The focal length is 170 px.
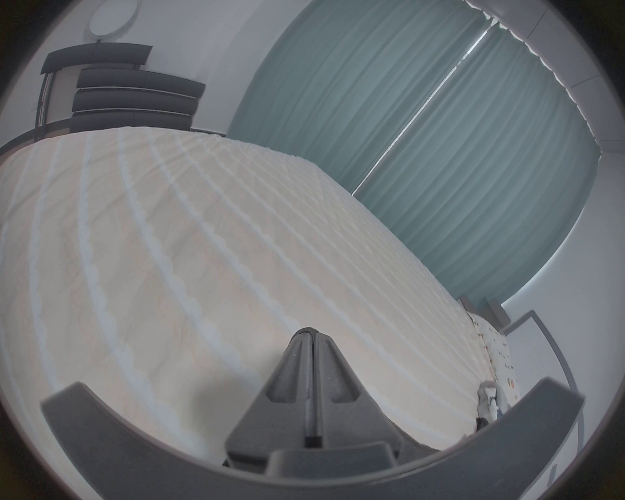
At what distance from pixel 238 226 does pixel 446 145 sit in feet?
4.704

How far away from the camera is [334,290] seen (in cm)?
27.6

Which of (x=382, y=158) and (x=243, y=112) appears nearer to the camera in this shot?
(x=382, y=158)

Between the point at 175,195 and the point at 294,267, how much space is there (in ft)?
0.716

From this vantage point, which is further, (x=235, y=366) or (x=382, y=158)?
(x=382, y=158)

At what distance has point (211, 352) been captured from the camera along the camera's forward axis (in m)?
0.120

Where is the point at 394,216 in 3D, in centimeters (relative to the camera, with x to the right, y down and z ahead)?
(64.8, -25.8, 123.0)

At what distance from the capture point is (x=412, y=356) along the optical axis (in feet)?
0.864

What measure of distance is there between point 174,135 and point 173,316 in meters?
0.478

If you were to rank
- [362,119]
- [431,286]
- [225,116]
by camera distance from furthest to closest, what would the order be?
[225,116] > [362,119] > [431,286]

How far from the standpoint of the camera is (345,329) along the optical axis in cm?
22.8

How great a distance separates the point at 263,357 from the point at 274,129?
5.951 ft

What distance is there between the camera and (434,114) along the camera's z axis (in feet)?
2.747

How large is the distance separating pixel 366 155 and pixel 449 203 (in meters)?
0.723

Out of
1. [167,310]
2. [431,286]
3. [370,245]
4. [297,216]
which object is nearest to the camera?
[167,310]

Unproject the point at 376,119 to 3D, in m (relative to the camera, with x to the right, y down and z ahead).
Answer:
(0.485, -0.982, 1.035)

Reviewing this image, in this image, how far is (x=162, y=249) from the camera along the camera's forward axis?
150 millimetres

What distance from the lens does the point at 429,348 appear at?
319 millimetres

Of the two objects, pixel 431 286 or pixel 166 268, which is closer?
pixel 166 268

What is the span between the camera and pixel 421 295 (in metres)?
0.527

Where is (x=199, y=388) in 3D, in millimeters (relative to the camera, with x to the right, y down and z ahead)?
(-89, 110, 94)

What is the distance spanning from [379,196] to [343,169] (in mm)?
368

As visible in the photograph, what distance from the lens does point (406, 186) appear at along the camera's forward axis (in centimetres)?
111.8
